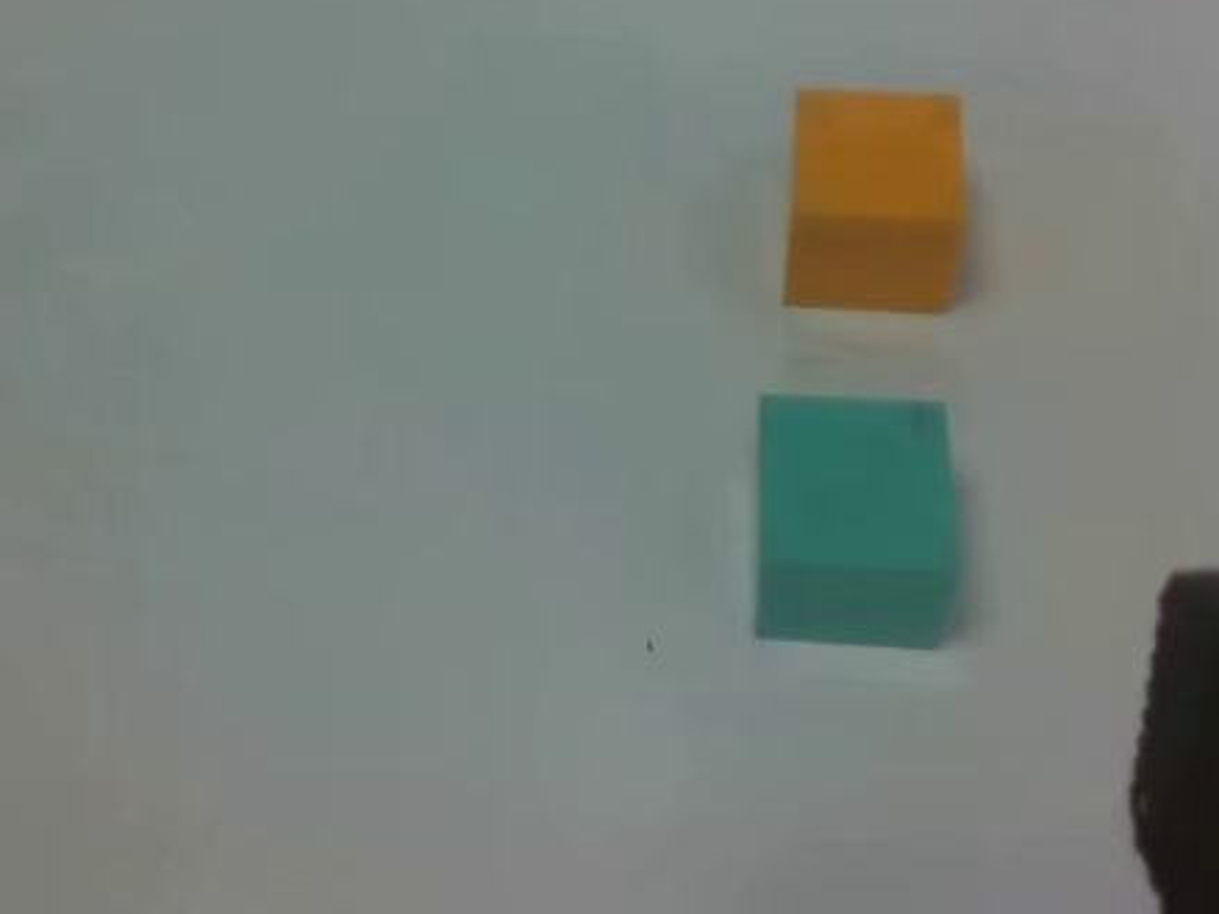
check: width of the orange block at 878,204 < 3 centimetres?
nope
